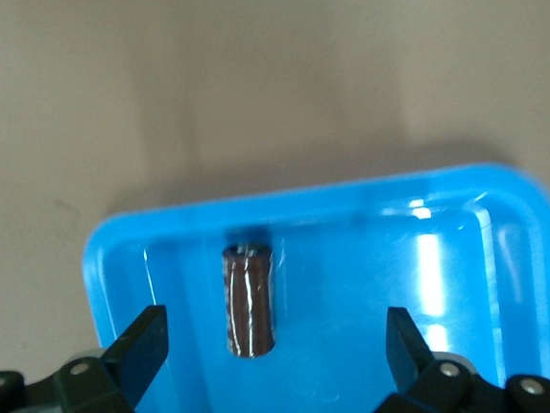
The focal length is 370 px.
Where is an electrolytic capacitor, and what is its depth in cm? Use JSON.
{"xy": [248, 300], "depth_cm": 20.8}
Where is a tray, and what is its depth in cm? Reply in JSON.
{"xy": [470, 269], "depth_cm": 20.9}
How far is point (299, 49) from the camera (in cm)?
21.1
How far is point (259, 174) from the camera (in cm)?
22.6
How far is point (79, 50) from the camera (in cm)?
23.4
